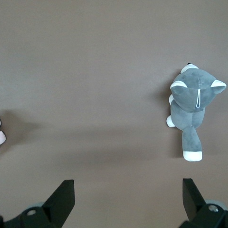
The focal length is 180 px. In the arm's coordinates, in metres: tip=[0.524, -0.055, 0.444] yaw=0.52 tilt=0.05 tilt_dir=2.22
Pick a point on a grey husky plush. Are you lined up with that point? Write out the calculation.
Grey husky plush: at (193, 107)
Where the gripper would land: (137, 123)
Error right in the picture: about 0.149 m
Error up in the picture: about 0.055 m
Picture right, in the arm's axes = (cos(yaw), sin(yaw)) = (cos(0.52), sin(0.52)) = (0.868, 0.497)
Picture up, in the arm's axes = (-sin(yaw), cos(yaw)) = (-0.497, 0.868)
Move = error right * picture right + error up * picture up = 0.149 * (0.868, 0.497) + 0.055 * (-0.497, 0.868) = (0.102, 0.122) m
Goal = tip + move = (0.524, -0.055) + (0.102, 0.122) = (0.626, 0.067) m
Length of the move = sqrt(0.102^2 + 0.122^2) = 0.159 m
Lined up (within 0.02 m)? 0.159 >= 0.02, so no
